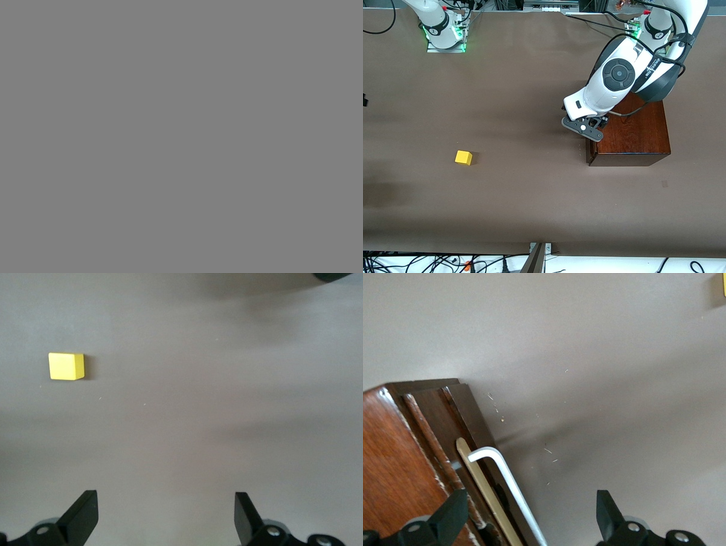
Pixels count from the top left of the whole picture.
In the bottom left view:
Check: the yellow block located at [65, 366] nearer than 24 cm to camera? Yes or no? no
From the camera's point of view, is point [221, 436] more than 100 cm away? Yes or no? no
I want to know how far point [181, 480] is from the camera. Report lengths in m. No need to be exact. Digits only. 0.58
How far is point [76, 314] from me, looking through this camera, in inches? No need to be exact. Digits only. 19
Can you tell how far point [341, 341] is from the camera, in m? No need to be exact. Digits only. 0.50
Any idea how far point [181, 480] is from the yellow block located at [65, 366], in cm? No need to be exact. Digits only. 36
